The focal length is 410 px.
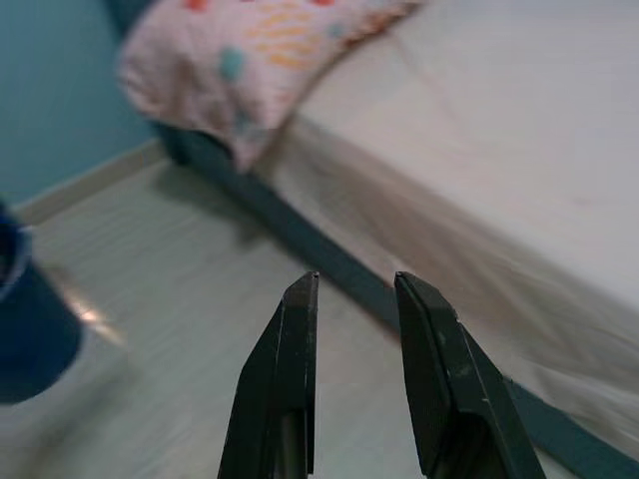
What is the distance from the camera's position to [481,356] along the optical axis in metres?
0.076

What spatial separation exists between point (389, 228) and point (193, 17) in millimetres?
422

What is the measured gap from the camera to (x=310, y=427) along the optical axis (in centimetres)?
7.1

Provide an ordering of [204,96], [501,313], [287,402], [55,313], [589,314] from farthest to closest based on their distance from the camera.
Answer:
[55,313] > [204,96] > [501,313] > [589,314] > [287,402]

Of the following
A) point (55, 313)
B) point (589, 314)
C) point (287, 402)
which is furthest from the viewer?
point (55, 313)

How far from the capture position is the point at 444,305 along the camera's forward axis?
8.8 cm

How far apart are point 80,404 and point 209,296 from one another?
0.324 meters

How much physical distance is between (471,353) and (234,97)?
1.924 ft

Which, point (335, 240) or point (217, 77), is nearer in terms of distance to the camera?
point (217, 77)

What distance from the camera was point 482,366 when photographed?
74 mm

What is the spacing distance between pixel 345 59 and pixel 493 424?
755 mm

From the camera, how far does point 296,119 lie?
649 millimetres

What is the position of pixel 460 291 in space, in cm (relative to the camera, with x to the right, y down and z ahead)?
(19.9, 7.8, 57.9)

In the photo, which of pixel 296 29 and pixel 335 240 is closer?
pixel 296 29

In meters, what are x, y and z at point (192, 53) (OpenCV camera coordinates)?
(-0.186, -0.267, 0.596)

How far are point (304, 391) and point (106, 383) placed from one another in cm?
92.6

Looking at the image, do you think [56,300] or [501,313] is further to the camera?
[56,300]

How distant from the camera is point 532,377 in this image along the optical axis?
563 millimetres

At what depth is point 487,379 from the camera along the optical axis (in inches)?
2.84

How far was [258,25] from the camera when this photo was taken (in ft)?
1.874

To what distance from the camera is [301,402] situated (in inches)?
2.69

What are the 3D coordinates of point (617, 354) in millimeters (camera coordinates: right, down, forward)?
(329, 131, 454)

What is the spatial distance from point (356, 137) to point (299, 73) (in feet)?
0.412
